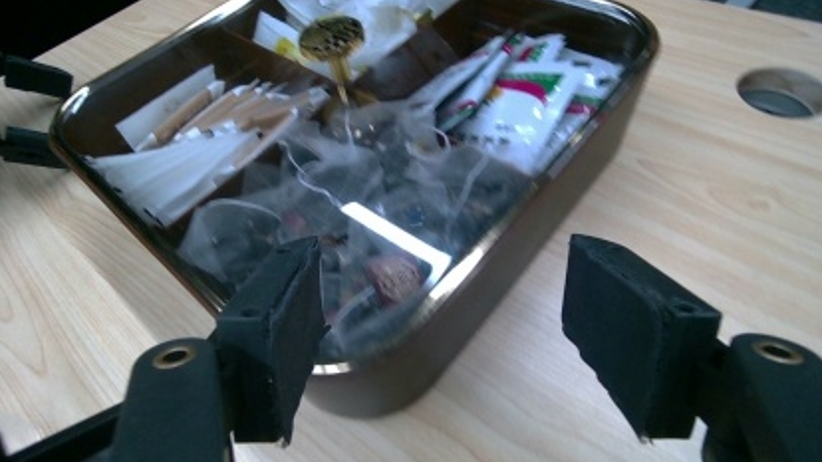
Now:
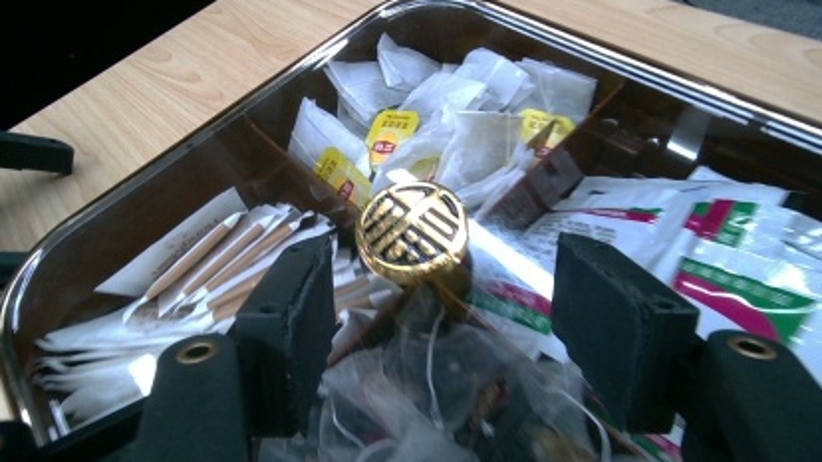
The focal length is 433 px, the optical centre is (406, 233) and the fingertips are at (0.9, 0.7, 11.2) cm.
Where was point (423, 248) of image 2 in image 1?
[339, 47]
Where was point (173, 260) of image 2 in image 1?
[170, 115]
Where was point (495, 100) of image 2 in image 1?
[393, 3]
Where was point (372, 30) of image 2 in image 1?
out of view
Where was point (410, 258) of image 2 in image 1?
[331, 52]
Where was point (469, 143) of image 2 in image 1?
[377, 28]
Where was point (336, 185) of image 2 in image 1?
[289, 59]
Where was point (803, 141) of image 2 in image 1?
[568, 0]
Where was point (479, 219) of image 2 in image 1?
[380, 59]
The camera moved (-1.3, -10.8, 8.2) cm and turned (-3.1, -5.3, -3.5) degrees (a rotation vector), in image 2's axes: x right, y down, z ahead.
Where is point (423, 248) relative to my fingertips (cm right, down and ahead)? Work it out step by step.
Match in image 1: (339, 47)
Lens distortion: small
Corrected for the turn = (339, 47) rotated by (3.1, 5.3, 3.5) degrees = (391, 18)
Disparity in y = 18 − 248 = -230 px
Pixels from centre = 18 − 233 = -215 px
Depth = (focal length × move down − pixels from centre × move ahead) ÷ disparity = (433 × (-10.8) − (-215) × 8.2) ÷ (-230) = (-4676.4 − (-1763)) ÷ (-230) = -2913.4 ÷ (-230) = 12.7 cm
Right of the camera = (x − centre x) × depth ÷ focal length = (423 − 406) × 12.7 ÷ 433 = 0.5 cm
Down from the camera = (y − centre y) × depth ÷ focal length = (248 − 233) × 12.7 ÷ 433 = 0.4 cm
From the fingertips = (right, down, depth) − fingertips = (0.5, 0.4, 12.7) − (0.9, 0.7, 11.2) = (-0.4, -0.3, 1.5) cm
Between the fingers? maybe
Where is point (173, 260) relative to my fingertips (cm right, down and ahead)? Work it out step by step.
Match in image 1: (170, 115)
Lens distortion: small
Corrected for the turn = (170, 115) rotated by (3.1, 5.3, 3.5) degrees = (224, 83)
Disparity in y = 83 − 260 = -177 px
Pixels from centre = 83 − 233 = -150 px
Depth = (focal length × move down − pixels from centre × move ahead) ÷ disparity = (433 × (-10.8) − (-150) × 8.2) ÷ (-177) = (-4676.4 − (-1230)) ÷ (-177) = -3446.4 ÷ (-177) = 19.5 cm
Right of the camera = (x − centre x) × depth ÷ focal length = (173 − 406) × 19.5 ÷ 433 = -10.5 cm
Down from the camera = (y − centre y) × depth ÷ focal length = (260 − 233) × 19.5 ÷ 433 = 1.2 cm
From the fingertips = (right, down, depth) − fingertips = (-10.5, 1.2, 19.5) − (0.9, 0.7, 11.2) = (-11.4, 0.5, 8.3) cm
Between the fingers? no
